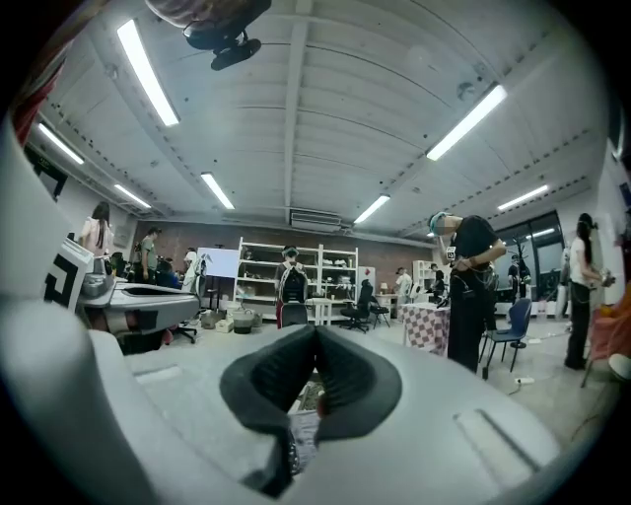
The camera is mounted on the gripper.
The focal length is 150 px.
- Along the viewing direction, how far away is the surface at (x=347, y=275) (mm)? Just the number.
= 3849
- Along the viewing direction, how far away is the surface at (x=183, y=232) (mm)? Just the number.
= 3456
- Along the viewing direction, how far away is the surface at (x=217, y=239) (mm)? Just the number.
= 3675
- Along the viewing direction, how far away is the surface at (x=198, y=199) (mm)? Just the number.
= 2988
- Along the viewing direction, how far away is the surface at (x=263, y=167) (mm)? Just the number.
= 2260
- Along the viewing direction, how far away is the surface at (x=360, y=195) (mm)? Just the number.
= 3028
